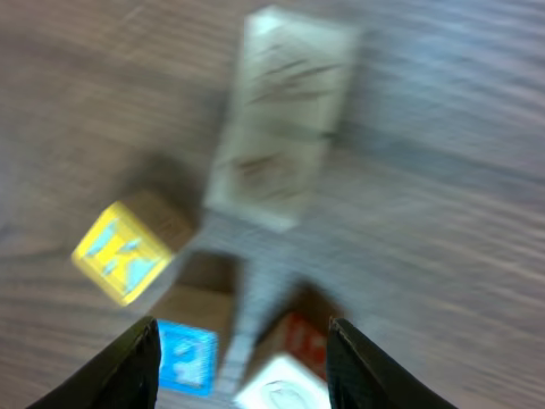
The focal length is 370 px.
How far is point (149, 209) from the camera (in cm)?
14.4
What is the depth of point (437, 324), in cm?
14.6
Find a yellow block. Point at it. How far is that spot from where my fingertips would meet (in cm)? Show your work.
Where the fingertips would meet: pixel (240, 337), depth ≈ 9.5 cm
Yellow block: pixel (126, 249), depth ≈ 13.5 cm
Ahead = object depth - fingertip depth = 13.5 - 9.5 = 4.0 cm
Right of the fingertips ≈ -4.2 cm
Down from the fingertips ≈ -1.8 cm
Distance = √(ahead² + right² + down²) = √(4.0² + (-4.2)² + (-1.8)²) = 6.1 cm
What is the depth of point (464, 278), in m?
0.14
